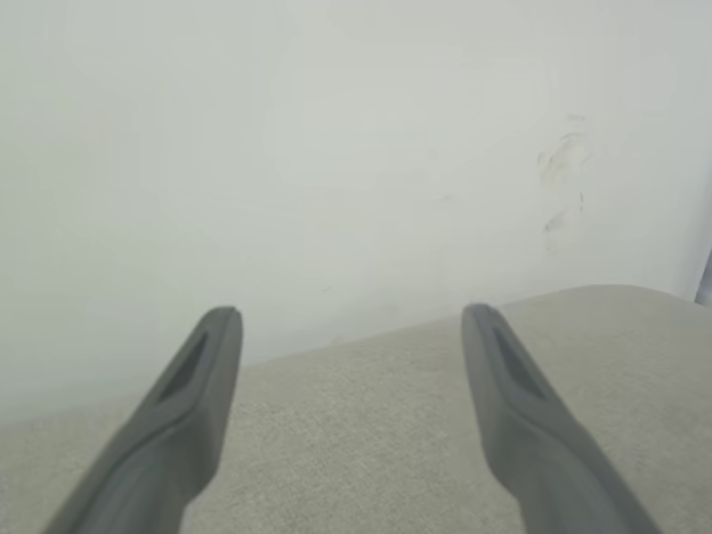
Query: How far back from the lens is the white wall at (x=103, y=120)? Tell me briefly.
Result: About 44.2 cm from the camera.
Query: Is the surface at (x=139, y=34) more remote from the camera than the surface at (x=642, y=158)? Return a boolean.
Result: false
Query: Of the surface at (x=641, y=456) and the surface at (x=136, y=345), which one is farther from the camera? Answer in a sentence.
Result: The more distant is the surface at (x=136, y=345).
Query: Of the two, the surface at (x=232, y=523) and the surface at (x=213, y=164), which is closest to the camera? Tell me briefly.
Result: Going with the surface at (x=232, y=523).
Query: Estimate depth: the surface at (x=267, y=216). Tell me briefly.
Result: About 54.3 cm from the camera.
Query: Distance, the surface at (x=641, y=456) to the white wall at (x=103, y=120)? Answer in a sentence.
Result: The distance is about 44.4 cm.
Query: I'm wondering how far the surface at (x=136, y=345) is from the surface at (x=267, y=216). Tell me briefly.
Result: ~16.9 cm
